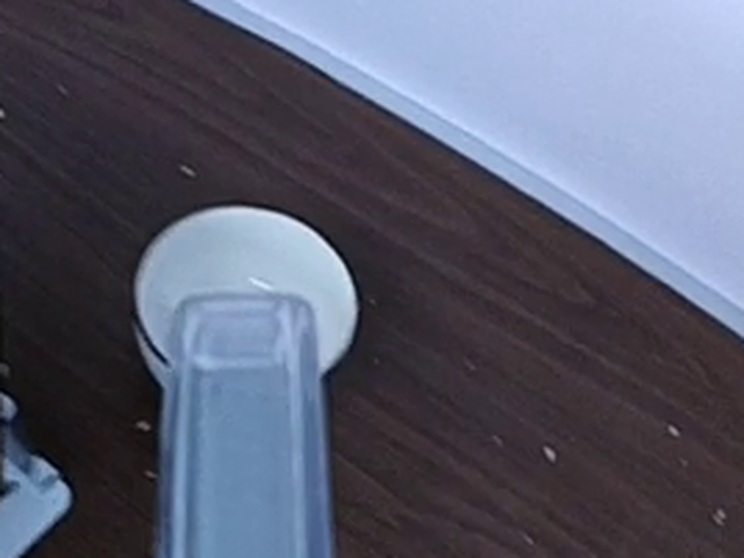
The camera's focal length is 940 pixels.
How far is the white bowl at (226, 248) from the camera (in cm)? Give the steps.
Actual size ≈ 11.1 cm
Edges: (135, 298), (354, 283)
Size in pixels = √((354 − 135)² + (298 − 283)²) = 220 px
Depth = focal length × actual size ÷ size in pixels = 940 × 11.1 ÷ 220 = 47.4 cm
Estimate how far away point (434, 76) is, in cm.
63.3
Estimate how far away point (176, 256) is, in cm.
48.9
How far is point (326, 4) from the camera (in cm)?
64.6
